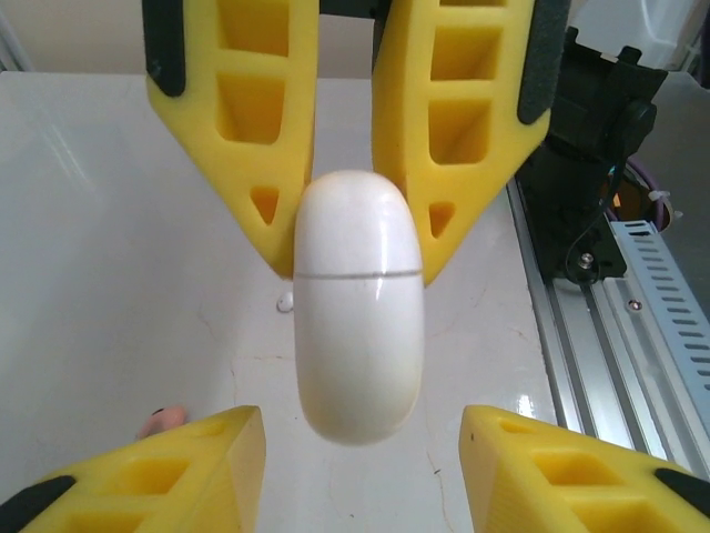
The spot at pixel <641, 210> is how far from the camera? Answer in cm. 42.2 centimetres
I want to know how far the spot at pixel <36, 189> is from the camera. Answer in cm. 45.9 centimetres
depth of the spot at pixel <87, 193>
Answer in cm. 45.4 centimetres
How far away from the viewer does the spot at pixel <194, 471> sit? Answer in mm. 65 millimetres
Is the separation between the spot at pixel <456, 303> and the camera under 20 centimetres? No
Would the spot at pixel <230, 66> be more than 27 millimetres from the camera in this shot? Yes
